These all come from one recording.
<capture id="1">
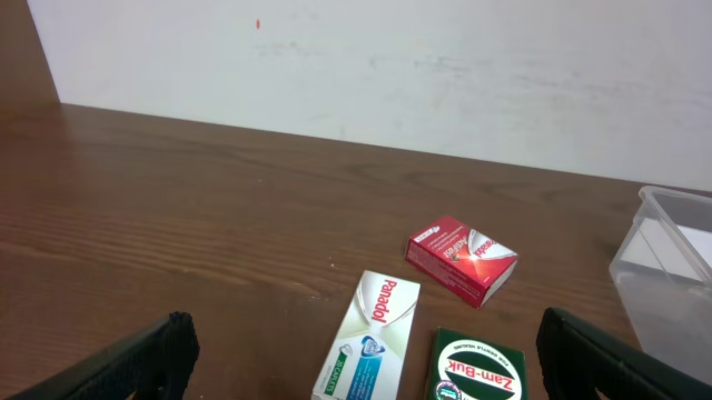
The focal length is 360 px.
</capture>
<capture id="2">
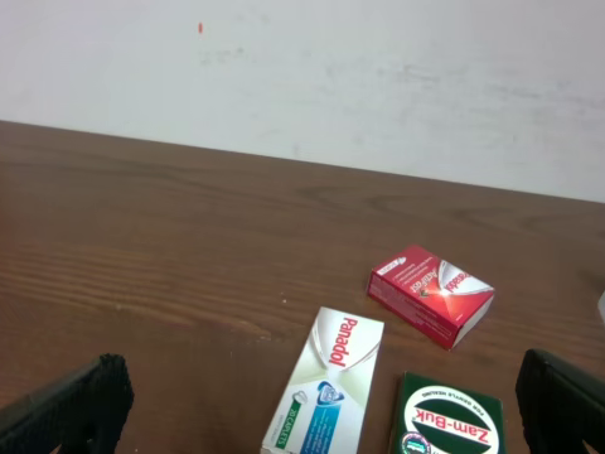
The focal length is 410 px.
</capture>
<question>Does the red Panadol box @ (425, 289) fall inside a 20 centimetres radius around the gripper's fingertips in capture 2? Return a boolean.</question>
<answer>false</answer>
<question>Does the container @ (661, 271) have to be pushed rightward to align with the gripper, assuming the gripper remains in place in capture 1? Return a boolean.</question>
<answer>false</answer>
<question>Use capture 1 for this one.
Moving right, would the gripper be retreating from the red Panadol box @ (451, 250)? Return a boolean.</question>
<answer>false</answer>
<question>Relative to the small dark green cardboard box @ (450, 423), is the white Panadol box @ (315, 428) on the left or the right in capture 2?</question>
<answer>left</answer>
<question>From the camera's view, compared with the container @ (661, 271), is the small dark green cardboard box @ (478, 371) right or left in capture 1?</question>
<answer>left</answer>
